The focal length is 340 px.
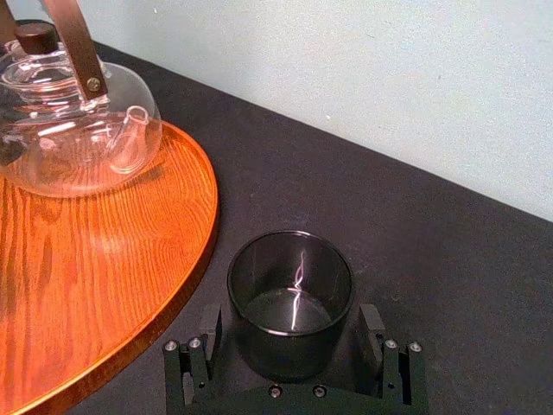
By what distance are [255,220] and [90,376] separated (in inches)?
6.09

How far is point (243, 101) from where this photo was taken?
43.2cm

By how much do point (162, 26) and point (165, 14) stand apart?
20 millimetres

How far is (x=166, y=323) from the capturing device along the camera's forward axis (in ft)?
0.70

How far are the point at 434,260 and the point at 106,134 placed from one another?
267 millimetres

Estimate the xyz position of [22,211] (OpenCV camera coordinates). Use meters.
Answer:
(-0.219, -0.001, 0.288)

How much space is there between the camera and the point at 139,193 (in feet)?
1.00

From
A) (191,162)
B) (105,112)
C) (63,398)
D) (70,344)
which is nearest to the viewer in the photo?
(63,398)

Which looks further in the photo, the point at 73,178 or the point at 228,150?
the point at 228,150

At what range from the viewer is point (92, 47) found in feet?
0.76

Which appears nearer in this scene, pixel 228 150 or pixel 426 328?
pixel 426 328

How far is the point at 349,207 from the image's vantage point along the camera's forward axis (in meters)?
0.29

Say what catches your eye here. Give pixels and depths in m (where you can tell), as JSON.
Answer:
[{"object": "round wooden tray", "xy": [78, 285], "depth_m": 0.235}, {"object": "dark smoky glass", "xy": [289, 295]}, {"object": "black table", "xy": [449, 258], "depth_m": 0.253}]

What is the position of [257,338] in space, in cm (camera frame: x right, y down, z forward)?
(-1.1, 6.4, 17.2)

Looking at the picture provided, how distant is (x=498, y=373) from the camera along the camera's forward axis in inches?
7.65

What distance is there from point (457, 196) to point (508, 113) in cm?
7.7

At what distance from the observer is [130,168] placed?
0.28 m

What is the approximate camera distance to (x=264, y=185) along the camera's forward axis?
0.32 meters
